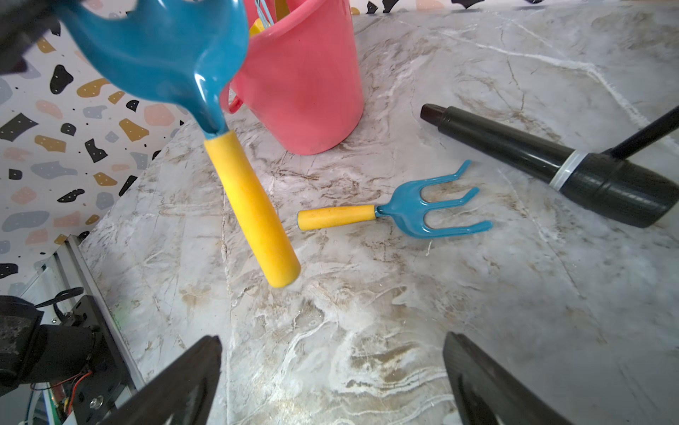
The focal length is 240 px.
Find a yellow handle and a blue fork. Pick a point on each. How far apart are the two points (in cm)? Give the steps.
Yellow handle: pixel (338, 216), depth: about 29.6 cm
Blue fork: pixel (406, 208), depth: about 27.7 cm
Gap across the image: about 8.0 cm
Depth gap = 29.6 - 27.7 = 1.9 cm
Straight-line distance = sqrt(gap across the image^2 + depth gap^2) = sqrt(8.0^2 + 1.9^2) = 8.2 cm
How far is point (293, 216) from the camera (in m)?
0.342
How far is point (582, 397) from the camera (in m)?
0.176
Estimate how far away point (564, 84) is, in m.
0.289
